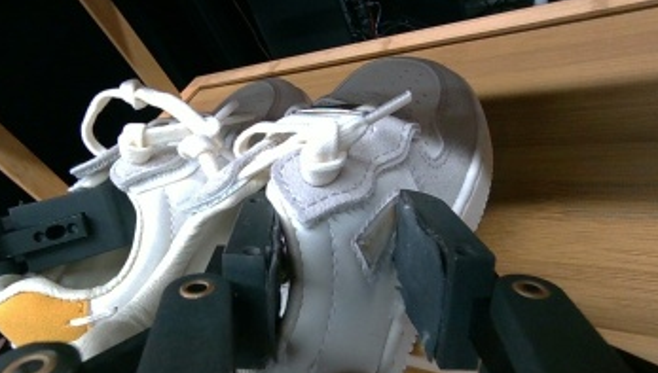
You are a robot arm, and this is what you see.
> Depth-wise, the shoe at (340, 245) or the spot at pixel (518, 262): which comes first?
The shoe at (340, 245) is closest.
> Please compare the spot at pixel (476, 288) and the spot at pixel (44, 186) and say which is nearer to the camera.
That would be the spot at pixel (476, 288).
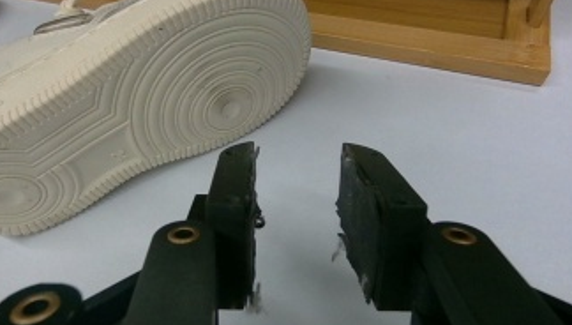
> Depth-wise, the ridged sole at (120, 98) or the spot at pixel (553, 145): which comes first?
The ridged sole at (120, 98) is closest.
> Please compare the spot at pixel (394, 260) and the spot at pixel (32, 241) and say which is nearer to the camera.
That would be the spot at pixel (394, 260).
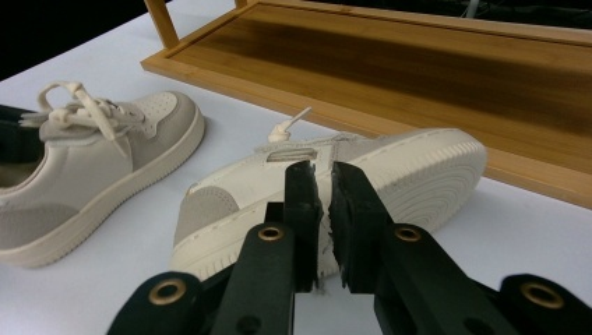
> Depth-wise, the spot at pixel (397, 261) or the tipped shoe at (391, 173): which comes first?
The spot at pixel (397, 261) is closest.
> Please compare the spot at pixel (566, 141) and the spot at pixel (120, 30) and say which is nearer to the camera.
That would be the spot at pixel (566, 141).
